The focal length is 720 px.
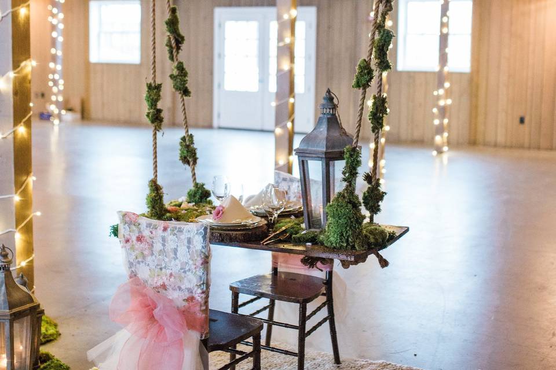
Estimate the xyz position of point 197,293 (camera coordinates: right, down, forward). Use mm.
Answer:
(-271, 370, 2424)

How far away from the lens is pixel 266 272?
4914 mm

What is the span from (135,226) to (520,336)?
224 centimetres

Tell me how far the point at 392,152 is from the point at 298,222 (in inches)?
336

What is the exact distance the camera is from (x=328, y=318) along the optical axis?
3246 millimetres

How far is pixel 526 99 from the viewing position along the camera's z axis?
11883 mm

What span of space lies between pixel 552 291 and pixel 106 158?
6879 millimetres

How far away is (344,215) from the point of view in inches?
101

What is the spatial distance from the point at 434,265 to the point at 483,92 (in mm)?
7836

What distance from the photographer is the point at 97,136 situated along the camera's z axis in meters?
12.6

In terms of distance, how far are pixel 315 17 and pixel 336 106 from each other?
10.8 m

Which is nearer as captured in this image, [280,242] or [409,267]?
[280,242]

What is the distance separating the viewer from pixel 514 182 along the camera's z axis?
334 inches

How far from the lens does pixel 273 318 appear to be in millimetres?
3500

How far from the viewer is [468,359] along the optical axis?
3436 mm

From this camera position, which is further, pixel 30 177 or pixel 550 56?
pixel 550 56

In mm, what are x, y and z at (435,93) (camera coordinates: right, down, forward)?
(2478, -1441, 11242)

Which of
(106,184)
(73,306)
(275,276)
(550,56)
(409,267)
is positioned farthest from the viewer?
(550,56)

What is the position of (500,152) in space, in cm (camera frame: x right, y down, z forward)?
(353, -51, 1137)

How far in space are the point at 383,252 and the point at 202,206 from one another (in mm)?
2577

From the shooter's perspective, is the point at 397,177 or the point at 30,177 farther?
the point at 397,177

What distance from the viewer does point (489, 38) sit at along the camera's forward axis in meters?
12.0

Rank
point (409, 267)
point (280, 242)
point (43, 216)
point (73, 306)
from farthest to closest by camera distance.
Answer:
point (43, 216)
point (409, 267)
point (73, 306)
point (280, 242)
